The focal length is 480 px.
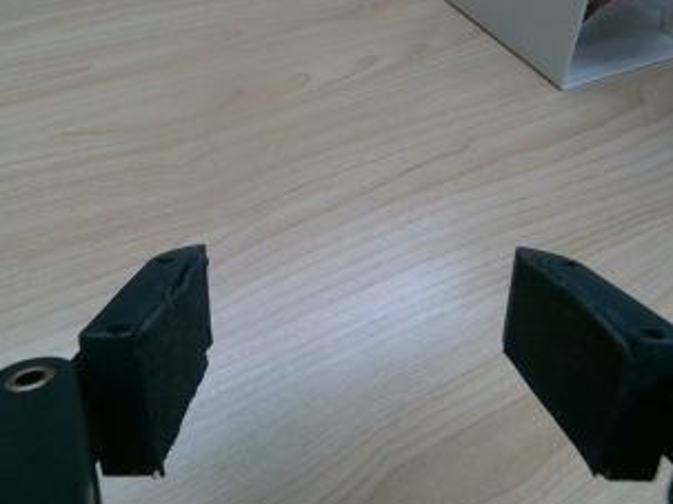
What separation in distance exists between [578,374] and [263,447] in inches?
4.42

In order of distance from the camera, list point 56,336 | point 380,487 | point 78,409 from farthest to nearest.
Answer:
point 56,336 → point 380,487 → point 78,409

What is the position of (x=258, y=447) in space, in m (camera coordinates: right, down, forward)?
(-0.026, 0.065, 0.159)

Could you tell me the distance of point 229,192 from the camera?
0.23 metres

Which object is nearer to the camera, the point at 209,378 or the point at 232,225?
the point at 209,378

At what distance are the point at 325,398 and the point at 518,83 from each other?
0.772 ft

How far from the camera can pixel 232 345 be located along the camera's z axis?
0.592 ft

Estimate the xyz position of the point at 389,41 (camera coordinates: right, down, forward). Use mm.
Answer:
(35, -140, 322)

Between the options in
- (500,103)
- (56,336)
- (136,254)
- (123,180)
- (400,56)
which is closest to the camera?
(56,336)

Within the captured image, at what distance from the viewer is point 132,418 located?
0.07m

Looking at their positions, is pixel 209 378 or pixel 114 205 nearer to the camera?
pixel 209 378

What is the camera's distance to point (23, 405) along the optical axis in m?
0.06

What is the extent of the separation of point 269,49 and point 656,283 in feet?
0.81

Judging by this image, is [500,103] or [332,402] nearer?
[332,402]

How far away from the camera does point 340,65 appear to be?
0.985ft

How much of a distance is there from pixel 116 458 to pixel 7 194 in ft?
0.64

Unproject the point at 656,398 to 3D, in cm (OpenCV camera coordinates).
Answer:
(4.5, 2.1, 7.0)

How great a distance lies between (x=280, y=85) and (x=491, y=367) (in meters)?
0.20

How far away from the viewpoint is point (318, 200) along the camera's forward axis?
0.749ft

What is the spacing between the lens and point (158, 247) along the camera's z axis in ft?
0.67

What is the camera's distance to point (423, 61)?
1.019ft

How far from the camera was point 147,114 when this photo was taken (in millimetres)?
257

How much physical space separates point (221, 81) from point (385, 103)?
98mm
